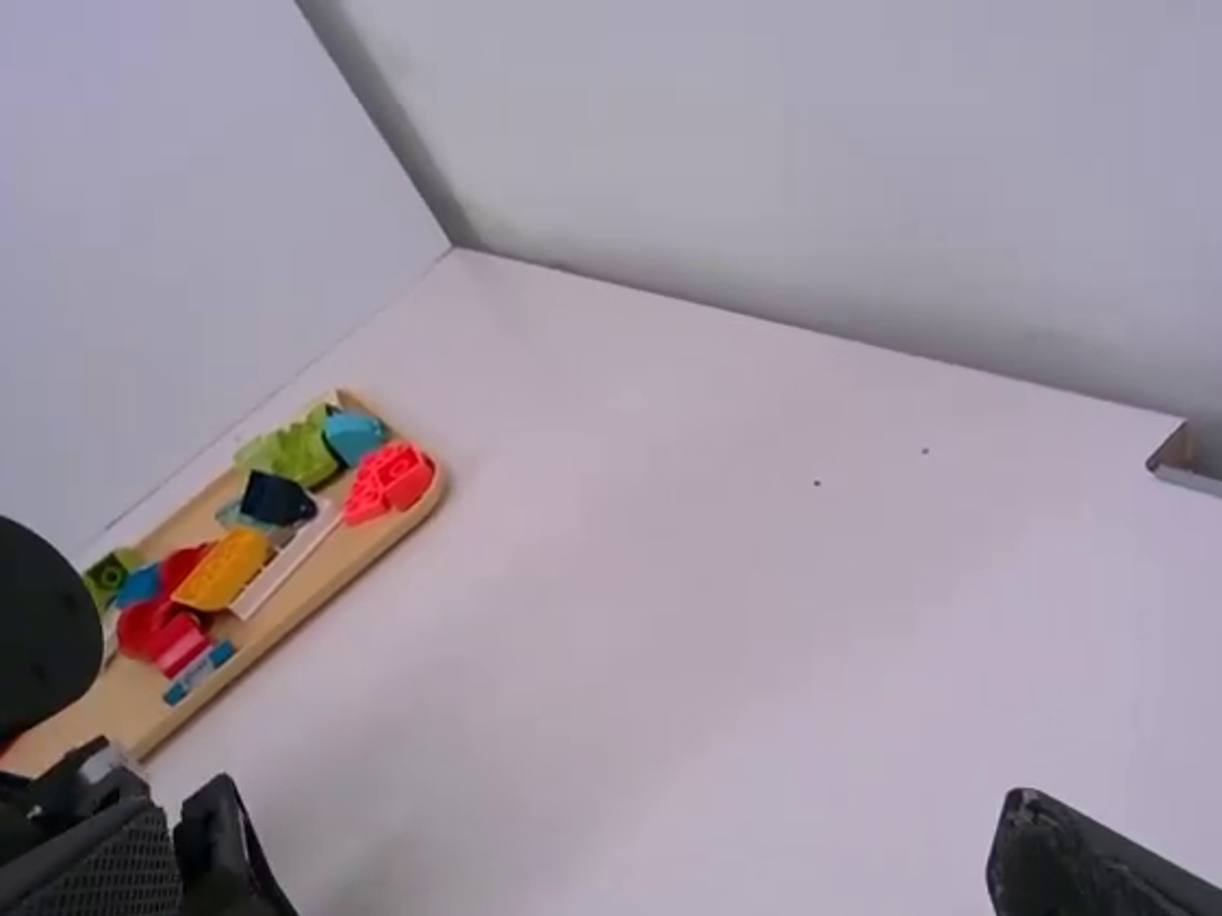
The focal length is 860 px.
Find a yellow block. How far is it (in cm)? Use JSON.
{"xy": [239, 554], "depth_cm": 54.9}
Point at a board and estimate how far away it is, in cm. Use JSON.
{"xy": [124, 706], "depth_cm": 54.4}
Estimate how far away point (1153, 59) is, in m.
0.27
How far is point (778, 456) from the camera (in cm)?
41.8
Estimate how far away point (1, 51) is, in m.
0.64
